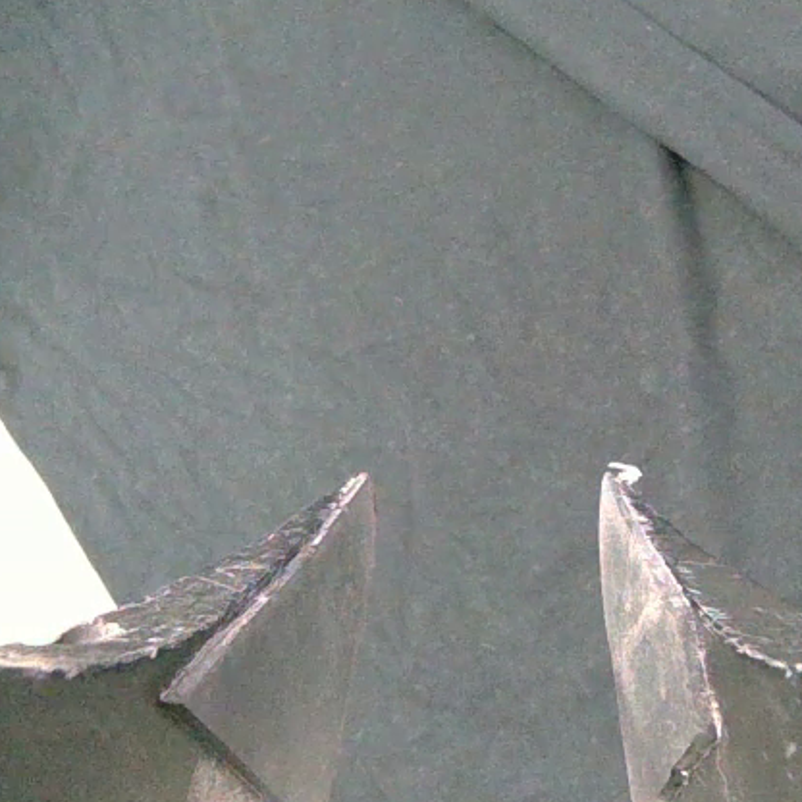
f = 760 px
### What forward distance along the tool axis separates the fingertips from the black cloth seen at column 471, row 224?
Around 164mm forward.

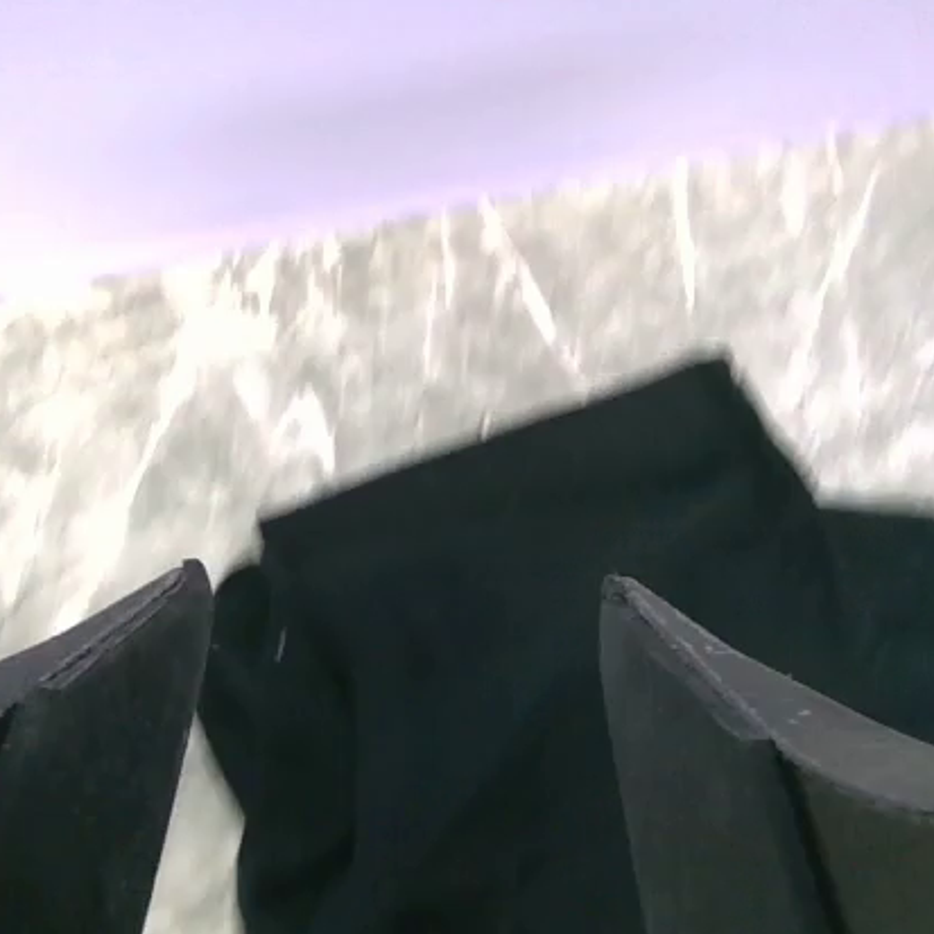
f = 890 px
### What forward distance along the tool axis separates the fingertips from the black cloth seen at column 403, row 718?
Around 41mm forward.

